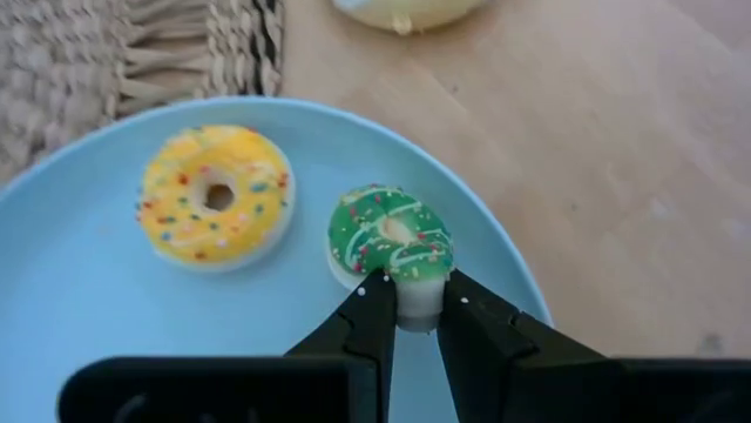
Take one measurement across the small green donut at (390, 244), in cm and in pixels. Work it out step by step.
Actual size ≈ 3.7 cm
Opposite edges: (335, 207), (443, 287)
Size in pixels = √((443 - 335)² + (287 - 207)²) = 134 px
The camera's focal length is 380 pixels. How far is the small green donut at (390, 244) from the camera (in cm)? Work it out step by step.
Distance from the camera = focal length × actual size / size in pixels = 380 × 3.7 / 134 = 10.5 cm
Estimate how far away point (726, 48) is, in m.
0.139
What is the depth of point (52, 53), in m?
0.160
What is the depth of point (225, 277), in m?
0.119
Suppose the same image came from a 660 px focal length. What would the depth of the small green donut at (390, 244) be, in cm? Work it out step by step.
Distance from the camera = focal length × actual size / size in pixels = 660 × 3.7 / 134 = 18.2 cm
